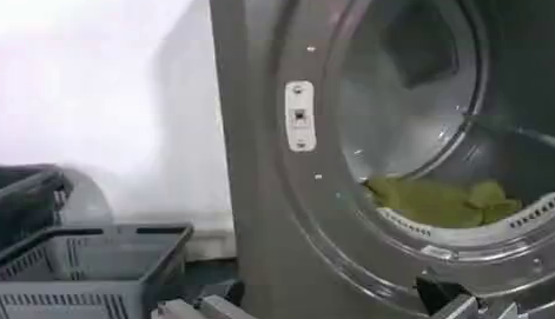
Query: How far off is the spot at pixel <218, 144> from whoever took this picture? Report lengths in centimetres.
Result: 70.9 cm
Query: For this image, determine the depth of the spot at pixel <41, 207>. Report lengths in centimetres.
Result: 71.7 cm
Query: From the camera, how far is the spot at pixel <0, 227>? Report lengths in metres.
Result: 0.661 m
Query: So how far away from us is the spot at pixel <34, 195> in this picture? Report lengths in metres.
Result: 0.691 m
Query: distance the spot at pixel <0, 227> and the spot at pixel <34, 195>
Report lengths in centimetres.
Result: 6.7 cm
